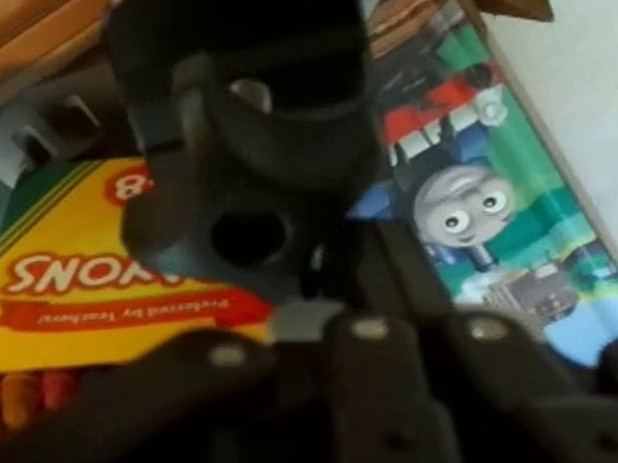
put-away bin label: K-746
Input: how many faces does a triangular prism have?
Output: five faces
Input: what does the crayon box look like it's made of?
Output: thin cardboard
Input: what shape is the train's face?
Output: round, like a circle
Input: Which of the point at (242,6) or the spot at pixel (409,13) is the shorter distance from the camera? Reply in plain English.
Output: Comparing the point at (242,6) and the spot at pixel (409,13), the smaller distance from the camera belongs to the point at (242,6).
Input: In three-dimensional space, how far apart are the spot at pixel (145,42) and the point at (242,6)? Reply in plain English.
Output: The distance of the spot at pixel (145,42) from the point at (242,6) is about 1.9 centimeters.
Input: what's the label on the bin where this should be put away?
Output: the put-away bin is labeled K-746.
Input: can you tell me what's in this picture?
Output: a black robot gripper is in front of a yellow and green crayon box and a colorful picture of a cartoon train with a face.
